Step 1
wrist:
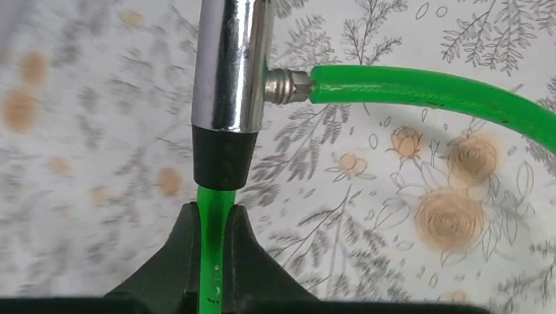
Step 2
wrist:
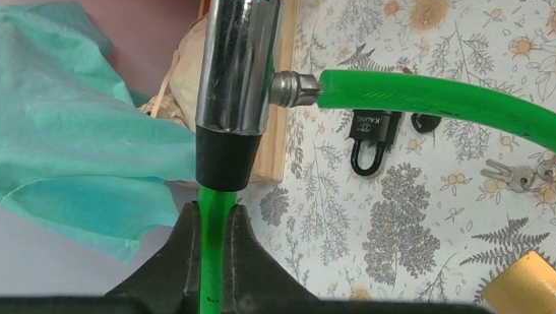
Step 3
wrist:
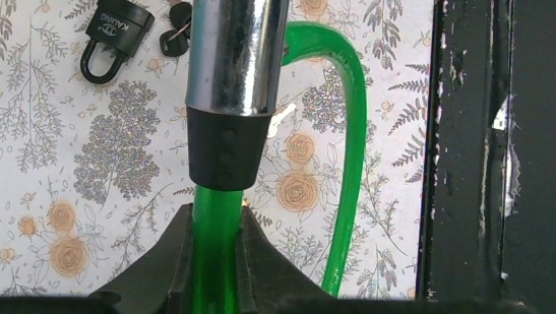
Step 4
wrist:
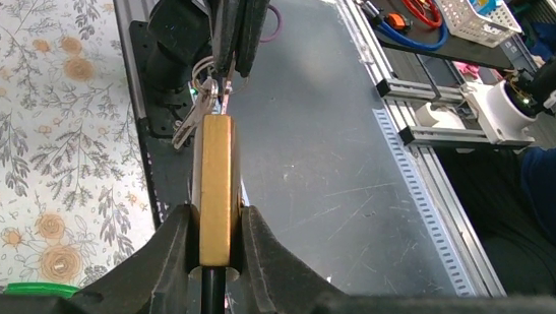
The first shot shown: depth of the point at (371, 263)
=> around 30.2 centimeters
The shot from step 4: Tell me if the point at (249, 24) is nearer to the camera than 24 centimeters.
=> yep
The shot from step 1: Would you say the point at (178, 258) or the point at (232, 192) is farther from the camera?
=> the point at (232, 192)
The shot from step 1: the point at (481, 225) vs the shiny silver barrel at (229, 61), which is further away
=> the point at (481, 225)
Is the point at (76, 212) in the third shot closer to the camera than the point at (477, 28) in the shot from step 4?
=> yep
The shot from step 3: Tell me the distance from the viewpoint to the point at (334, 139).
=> around 42.8 centimeters
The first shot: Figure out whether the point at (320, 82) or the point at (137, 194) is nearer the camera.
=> the point at (320, 82)
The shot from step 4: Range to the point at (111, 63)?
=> around 57.8 centimeters
